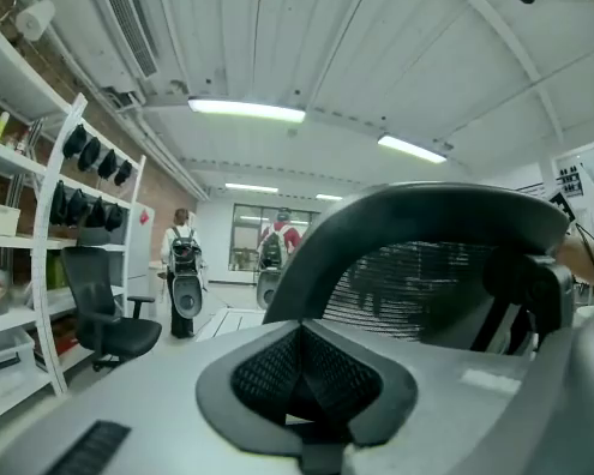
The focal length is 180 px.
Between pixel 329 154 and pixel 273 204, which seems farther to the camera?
pixel 273 204

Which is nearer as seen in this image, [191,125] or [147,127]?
[147,127]

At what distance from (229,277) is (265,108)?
459.7cm

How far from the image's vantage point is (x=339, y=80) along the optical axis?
1.550m

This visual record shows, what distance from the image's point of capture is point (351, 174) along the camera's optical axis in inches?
155.01

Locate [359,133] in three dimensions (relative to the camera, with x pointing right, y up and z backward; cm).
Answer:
(84.8, 141.3, -218.0)

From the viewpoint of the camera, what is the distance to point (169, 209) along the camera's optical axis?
3593mm

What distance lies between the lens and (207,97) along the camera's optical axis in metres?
1.428

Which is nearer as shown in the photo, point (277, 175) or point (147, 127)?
point (147, 127)

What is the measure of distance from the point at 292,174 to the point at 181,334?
12.055 ft

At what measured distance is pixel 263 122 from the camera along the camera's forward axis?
94.03 inches

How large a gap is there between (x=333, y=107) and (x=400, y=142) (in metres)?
0.965

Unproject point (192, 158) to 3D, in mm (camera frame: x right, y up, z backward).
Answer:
(-2314, 1715, -3501)

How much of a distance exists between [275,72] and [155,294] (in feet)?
10.815

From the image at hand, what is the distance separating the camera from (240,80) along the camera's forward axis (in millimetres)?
1585

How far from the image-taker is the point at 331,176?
4.185 meters

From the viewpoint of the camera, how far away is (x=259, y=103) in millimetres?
1535

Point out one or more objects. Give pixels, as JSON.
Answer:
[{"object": "backrest", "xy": [436, 233]}]
